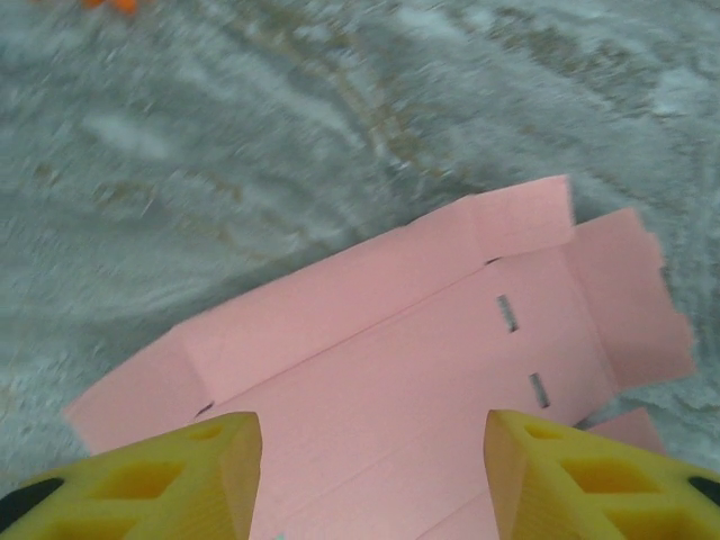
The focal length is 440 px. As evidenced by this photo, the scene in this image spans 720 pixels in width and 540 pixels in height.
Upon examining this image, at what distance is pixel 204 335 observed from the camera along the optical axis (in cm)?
18.5

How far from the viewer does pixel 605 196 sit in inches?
10.05

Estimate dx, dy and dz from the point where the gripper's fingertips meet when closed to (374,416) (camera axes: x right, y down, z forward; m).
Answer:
(0.003, 0.033, 0.112)

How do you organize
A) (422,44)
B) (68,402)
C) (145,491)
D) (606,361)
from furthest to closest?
(606,361), (422,44), (68,402), (145,491)

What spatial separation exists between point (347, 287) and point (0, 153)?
14.7 cm

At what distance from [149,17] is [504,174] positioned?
183 millimetres

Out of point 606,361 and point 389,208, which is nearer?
point 389,208

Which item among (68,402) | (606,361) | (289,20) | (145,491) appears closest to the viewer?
(145,491)

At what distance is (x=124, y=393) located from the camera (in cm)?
17.4

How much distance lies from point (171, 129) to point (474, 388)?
0.607 ft

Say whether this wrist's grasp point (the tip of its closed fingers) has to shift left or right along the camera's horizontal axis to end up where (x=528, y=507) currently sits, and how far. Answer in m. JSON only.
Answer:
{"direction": "right", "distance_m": 0.025}

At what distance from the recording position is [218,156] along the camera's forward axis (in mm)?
192

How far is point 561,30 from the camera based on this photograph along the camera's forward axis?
0.254 metres

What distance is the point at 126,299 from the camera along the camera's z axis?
17.7cm

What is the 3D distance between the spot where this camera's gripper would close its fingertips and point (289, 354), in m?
0.108

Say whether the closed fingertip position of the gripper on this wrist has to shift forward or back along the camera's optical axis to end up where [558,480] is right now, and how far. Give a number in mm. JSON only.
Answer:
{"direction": "back", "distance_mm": 30}

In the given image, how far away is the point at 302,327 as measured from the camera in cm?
19.8

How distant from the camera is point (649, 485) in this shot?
0.062 meters

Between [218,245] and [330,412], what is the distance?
0.291 feet

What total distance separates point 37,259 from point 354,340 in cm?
13.2

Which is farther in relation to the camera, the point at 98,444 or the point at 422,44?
the point at 422,44

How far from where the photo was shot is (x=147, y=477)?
7.2 cm

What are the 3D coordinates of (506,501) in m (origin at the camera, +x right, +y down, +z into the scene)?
(0.026, 0.042, 0.081)

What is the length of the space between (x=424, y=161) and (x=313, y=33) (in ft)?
0.265

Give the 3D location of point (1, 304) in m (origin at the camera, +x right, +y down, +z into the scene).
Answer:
(-0.137, 0.013, 0.165)

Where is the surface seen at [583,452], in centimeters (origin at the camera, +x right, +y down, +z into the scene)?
(3.5, 2.9, 7.1)

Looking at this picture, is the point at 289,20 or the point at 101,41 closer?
the point at 101,41
